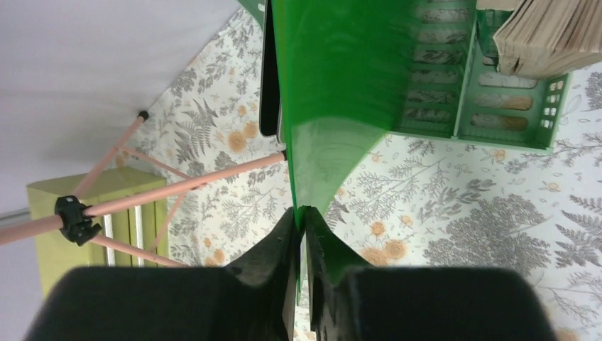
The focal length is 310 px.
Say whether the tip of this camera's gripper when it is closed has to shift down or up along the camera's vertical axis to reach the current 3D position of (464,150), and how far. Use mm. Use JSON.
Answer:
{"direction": "up", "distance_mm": 48}

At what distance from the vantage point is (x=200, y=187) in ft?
2.069

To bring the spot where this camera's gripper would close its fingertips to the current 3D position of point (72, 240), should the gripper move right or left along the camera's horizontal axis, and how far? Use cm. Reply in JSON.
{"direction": "left", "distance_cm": 30.4}

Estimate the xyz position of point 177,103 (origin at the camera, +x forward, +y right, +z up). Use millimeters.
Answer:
(620, -256, 143)

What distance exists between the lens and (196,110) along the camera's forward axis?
0.597 metres

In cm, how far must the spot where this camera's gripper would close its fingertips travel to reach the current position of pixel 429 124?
31.0

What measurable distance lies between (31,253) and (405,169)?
3.180ft

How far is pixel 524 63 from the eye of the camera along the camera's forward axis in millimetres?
245

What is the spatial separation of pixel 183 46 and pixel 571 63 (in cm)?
52.9

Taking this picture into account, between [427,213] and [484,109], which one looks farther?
[427,213]

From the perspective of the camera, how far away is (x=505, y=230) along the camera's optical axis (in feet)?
1.256

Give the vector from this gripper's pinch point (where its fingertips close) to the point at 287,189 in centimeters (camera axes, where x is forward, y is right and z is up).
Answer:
(38.1, -2.7, -0.8)

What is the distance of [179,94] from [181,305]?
649 millimetres

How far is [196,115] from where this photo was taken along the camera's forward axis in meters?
0.601

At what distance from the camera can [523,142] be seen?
349 mm

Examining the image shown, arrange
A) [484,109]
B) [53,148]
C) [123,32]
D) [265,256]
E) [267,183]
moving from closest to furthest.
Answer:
[265,256]
[484,109]
[123,32]
[267,183]
[53,148]

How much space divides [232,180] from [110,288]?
567mm

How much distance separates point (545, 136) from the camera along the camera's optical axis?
11.65 inches

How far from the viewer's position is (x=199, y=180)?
44.4 cm

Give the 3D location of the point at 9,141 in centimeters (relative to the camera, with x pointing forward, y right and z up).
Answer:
(52.9, -51.2, 5.7)

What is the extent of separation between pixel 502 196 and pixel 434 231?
0.096m

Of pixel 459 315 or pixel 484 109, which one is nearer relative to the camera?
pixel 459 315

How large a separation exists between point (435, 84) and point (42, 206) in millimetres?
694

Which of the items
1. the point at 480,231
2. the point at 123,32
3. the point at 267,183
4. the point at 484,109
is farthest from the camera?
the point at 267,183

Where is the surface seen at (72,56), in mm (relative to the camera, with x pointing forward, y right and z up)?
(429, -327, 166)

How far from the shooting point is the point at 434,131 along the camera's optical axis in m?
0.396

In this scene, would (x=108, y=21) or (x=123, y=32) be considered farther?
(x=123, y=32)
